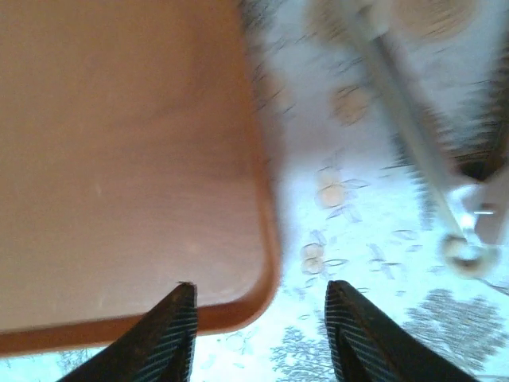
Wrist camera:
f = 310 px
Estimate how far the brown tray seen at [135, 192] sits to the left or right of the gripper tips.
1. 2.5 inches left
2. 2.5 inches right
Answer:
1
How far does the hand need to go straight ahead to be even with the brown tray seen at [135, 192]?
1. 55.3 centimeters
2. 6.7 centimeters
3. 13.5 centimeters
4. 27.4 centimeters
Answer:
2
